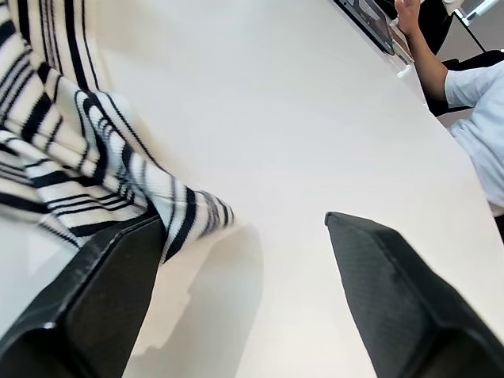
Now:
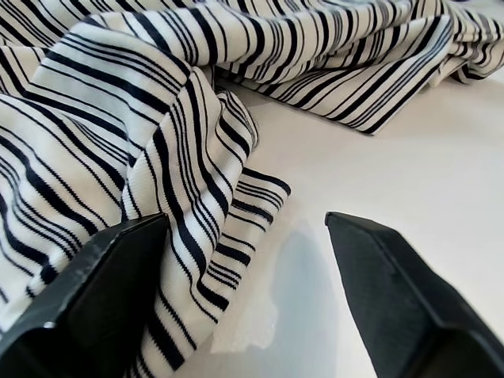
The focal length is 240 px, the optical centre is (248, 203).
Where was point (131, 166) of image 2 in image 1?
moved
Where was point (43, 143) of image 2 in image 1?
out of view
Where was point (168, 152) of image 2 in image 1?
moved
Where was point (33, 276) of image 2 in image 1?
out of view
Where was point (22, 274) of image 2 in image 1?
out of view
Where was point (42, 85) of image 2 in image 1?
out of view
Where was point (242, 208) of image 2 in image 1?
moved
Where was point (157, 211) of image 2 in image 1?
moved
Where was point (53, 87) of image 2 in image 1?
out of view
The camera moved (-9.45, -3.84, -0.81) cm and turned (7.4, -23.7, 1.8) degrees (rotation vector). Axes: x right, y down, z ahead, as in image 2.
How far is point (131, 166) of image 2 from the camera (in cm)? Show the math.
Same point in image 1: it moved, so can't triangulate
Depth ≈ 9.1 cm
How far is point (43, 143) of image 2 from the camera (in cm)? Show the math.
Same point in image 1: out of view, so can't triangulate
Depth ≈ 9.2 cm
